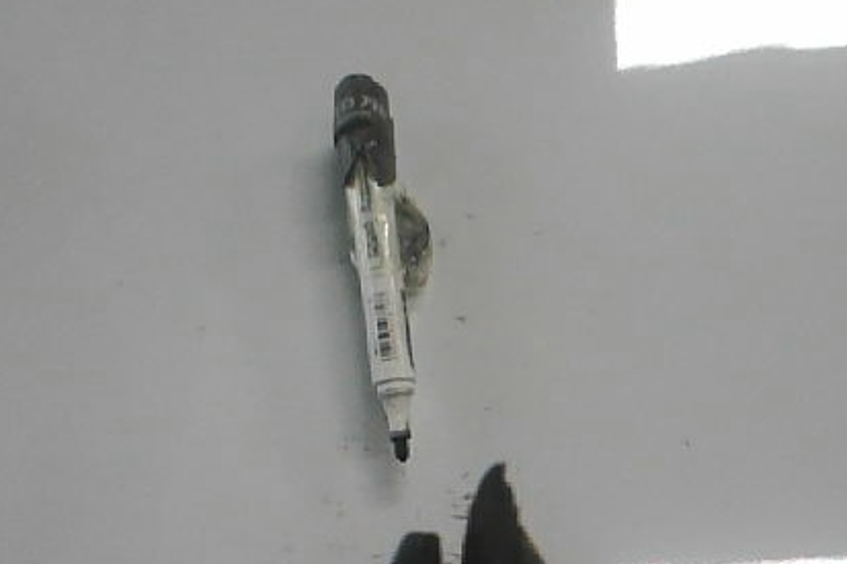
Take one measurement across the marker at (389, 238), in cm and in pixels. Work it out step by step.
Real size ≈ 11.2 cm
Opposite edges: (365, 76), (413, 399)
Apparent size = √((413 − 365)² + (399 − 76)²) = 327 px
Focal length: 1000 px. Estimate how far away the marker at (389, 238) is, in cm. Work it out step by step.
Depth = focal length × real size / apparent size = 1000 × 11.2 / 327 = 34.3 cm
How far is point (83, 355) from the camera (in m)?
0.370
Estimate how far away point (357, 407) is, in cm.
35.6
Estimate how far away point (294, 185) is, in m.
0.381
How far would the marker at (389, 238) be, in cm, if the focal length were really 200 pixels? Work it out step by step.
Depth = focal length × real size / apparent size = 200 × 11.2 / 327 = 6.9 cm
